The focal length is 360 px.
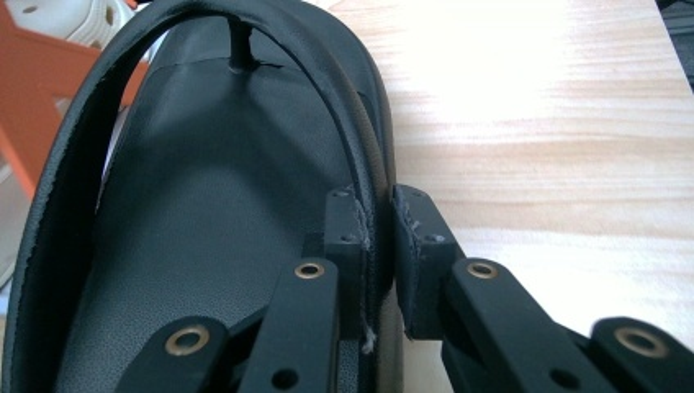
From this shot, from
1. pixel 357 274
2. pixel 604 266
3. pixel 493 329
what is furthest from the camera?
pixel 604 266

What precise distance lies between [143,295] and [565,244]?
0.179 metres

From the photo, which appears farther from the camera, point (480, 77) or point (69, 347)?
point (480, 77)

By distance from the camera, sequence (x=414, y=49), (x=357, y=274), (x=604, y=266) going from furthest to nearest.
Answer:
(x=414, y=49), (x=604, y=266), (x=357, y=274)

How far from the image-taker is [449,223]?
16.6 cm

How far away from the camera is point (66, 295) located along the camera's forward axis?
150 mm

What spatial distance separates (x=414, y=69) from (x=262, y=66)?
90 mm

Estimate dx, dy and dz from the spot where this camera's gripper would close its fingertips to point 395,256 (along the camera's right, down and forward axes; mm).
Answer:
(4, 9, -21)

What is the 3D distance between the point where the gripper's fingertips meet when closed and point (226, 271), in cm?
7.1

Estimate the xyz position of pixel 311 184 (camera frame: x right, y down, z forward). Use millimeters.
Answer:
(-16, -5, 161)

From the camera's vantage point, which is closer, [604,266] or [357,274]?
[357,274]

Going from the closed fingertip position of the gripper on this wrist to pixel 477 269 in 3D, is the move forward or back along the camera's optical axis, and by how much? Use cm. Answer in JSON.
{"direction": "back", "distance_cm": 4.1}

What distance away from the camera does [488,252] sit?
0.512 ft

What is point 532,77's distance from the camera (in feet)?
0.633

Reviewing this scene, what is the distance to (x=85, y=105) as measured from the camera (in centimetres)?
14.4

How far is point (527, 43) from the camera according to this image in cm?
20.5

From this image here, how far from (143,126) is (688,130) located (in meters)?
0.266

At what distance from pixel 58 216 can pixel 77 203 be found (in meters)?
0.014

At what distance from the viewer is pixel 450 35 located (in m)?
0.222

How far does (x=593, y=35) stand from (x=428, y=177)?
12.7 centimetres

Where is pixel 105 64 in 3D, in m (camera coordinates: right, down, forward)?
(-0.097, -0.053, 0.142)

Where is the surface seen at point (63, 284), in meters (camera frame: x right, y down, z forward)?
(-0.120, 0.037, 0.149)

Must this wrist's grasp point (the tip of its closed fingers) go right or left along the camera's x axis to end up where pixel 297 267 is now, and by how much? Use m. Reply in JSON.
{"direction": "left", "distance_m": 0.019}

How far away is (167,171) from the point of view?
177 mm

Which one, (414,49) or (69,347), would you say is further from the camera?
(414,49)

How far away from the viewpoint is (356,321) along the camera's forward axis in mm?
80

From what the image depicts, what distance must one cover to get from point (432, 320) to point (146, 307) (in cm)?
12.1
